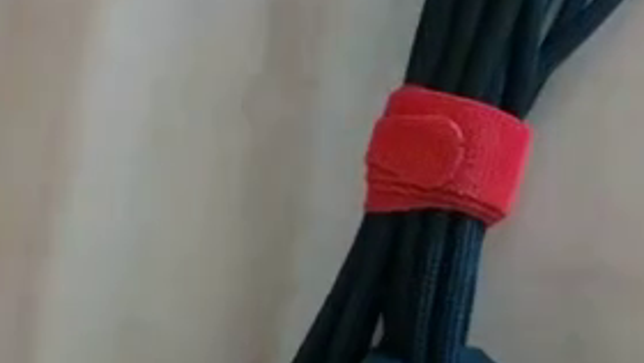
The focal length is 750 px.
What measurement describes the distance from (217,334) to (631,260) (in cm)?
6.8

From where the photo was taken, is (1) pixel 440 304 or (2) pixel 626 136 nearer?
(1) pixel 440 304

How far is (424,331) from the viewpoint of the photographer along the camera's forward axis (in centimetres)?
9.5

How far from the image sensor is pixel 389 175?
10.2 centimetres

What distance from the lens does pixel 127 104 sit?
13.9 centimetres

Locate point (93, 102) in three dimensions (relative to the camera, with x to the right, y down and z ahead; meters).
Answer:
(-0.041, -0.014, 0.141)

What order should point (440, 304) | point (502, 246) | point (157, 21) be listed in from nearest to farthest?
point (440, 304) → point (502, 246) → point (157, 21)

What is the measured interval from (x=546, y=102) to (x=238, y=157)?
5.3 cm

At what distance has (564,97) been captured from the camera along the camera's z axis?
12.2 centimetres

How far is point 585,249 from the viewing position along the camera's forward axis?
115 millimetres

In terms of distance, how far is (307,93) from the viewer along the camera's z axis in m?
0.132

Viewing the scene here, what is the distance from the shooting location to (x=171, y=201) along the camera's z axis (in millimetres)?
133

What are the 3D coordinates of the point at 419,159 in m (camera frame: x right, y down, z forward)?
(0.013, -0.003, 0.100)

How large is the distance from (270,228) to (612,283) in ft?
0.185

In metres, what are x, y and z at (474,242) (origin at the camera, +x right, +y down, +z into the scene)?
(0.021, 0.008, 0.100)

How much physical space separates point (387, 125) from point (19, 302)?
0.075 metres

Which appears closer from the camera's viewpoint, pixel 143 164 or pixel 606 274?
pixel 606 274

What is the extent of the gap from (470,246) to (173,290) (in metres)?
0.055

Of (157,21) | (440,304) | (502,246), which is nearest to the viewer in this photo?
(440,304)

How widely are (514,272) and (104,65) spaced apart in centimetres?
8.2

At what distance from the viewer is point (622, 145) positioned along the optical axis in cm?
11.8

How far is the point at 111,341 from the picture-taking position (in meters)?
0.129

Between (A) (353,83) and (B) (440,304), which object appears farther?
(A) (353,83)
